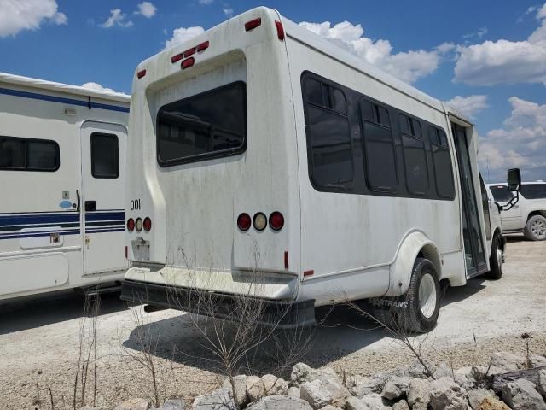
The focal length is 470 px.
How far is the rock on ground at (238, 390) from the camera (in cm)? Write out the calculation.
Endpoints: (239, 374), (239, 408)
Physical size: about 22.5 cm
Size in the image = 408 - 374 = 34 px
Distance from the camera = focal length * physical size / size in the image = 470 * 22.5 / 34 = 311.0 cm
